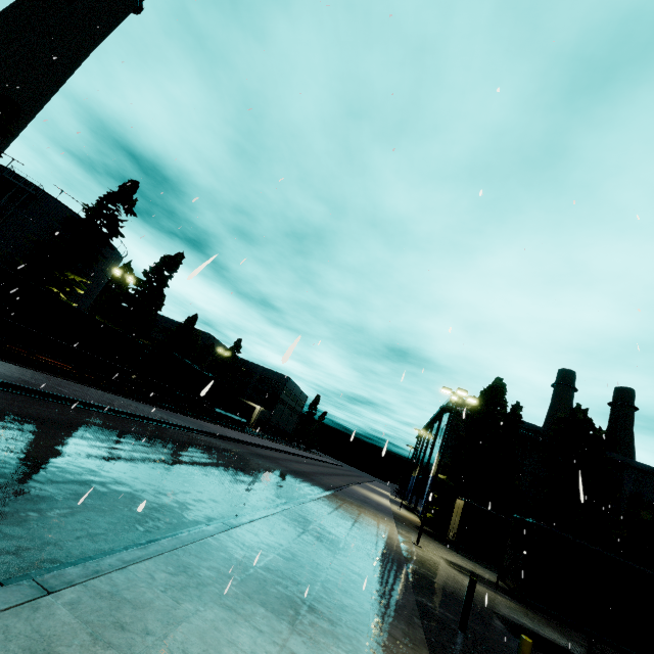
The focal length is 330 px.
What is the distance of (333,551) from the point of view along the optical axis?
34.2ft

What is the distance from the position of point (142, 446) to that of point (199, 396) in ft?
80.5

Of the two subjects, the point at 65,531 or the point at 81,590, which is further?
the point at 65,531

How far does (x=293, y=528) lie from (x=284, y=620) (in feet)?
19.2

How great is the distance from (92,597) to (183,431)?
71.2ft

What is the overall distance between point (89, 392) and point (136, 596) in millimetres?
19740

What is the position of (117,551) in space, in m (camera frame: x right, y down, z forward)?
(-3.59, 3.83, 5.59)

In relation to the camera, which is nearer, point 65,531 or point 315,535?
point 65,531

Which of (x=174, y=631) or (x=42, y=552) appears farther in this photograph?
(x=42, y=552)

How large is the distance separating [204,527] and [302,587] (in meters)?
2.57

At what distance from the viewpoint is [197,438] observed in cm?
2356

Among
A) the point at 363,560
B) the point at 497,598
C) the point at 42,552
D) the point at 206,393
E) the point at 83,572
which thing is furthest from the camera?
the point at 206,393

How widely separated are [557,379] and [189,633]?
60111 millimetres

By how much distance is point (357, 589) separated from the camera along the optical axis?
8.18 meters

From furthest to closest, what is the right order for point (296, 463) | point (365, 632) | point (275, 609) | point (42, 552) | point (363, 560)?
point (296, 463), point (363, 560), point (365, 632), point (275, 609), point (42, 552)

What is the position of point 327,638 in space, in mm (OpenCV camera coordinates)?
(9, 5193, 5457)

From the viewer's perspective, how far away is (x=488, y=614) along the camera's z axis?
12.0m

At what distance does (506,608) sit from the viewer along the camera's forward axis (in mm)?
14180

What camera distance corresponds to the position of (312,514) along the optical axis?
47.2 ft

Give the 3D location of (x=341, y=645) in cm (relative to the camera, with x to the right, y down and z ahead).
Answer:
(25, 529, 544)

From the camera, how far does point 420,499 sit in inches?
1891

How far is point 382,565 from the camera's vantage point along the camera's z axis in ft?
37.3

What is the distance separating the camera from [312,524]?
12586 millimetres
